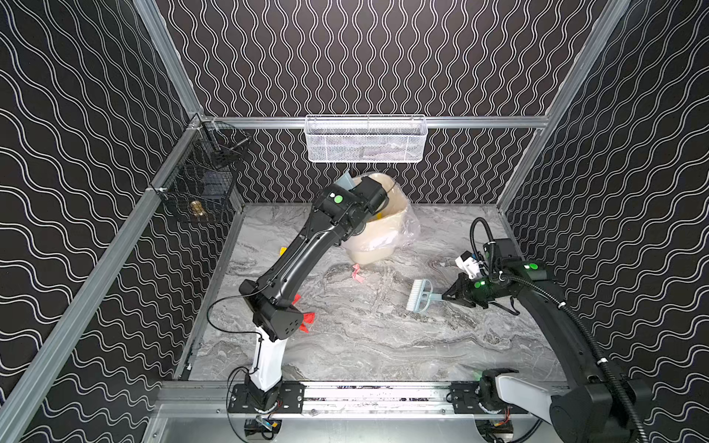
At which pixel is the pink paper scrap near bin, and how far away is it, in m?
(358, 278), 0.985 m
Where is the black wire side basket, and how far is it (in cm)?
(200, 185), 94.3 cm
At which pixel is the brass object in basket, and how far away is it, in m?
(197, 208), 0.834 m
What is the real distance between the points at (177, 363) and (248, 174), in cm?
72.3
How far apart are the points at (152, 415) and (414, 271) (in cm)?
87.9
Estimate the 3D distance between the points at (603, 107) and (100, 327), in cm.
134.3
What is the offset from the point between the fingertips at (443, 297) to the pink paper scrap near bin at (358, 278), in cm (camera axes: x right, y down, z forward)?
-23.6, -2.0, 21.4
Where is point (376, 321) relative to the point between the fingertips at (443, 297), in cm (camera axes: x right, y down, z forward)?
-17.7, 10.8, 13.1
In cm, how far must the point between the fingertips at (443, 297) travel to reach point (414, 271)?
25.3
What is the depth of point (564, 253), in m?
0.876
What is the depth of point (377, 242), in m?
0.881
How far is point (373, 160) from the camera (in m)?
0.931
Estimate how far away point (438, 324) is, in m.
0.896
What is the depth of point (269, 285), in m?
0.478
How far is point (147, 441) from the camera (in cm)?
70.3
